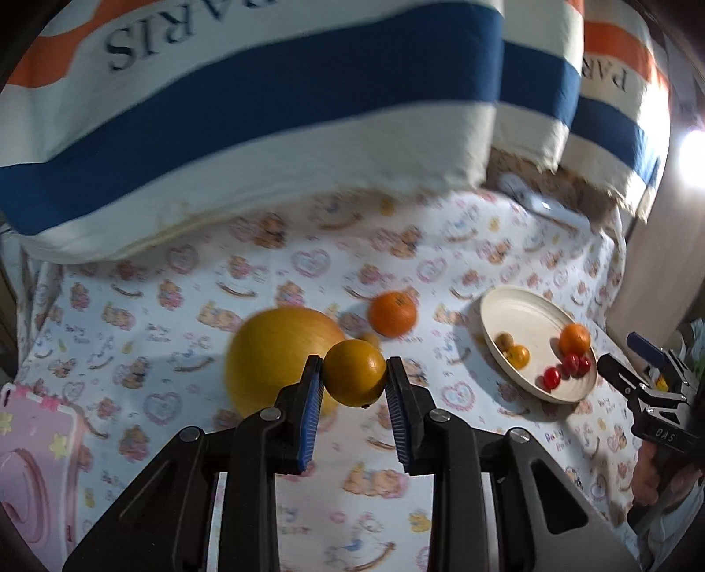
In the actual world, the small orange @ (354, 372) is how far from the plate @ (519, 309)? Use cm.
33.0 centimeters
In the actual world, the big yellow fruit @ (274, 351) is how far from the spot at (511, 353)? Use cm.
23.9 centimeters
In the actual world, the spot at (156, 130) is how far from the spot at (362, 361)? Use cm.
18.7 centimeters
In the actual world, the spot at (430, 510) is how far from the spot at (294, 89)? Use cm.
29.0 centimeters
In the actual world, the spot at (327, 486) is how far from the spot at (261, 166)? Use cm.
21.6 centimeters
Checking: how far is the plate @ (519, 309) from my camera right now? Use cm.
33.2 centimeters
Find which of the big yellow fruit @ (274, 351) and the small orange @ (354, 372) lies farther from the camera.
the big yellow fruit
